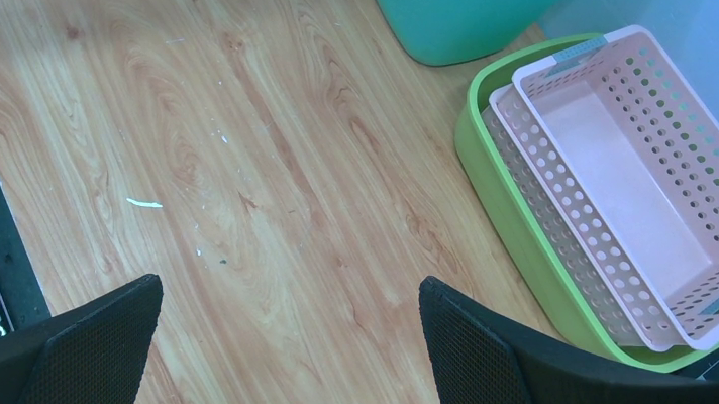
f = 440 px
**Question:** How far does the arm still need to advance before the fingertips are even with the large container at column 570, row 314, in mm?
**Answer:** 130 millimeters forward.

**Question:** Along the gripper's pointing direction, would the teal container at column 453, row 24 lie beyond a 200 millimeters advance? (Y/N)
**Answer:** Y.

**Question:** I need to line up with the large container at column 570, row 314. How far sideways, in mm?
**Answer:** Estimate: 266 millimeters to the right.

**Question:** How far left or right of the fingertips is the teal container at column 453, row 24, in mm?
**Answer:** My estimate is 168 millimeters to the right.

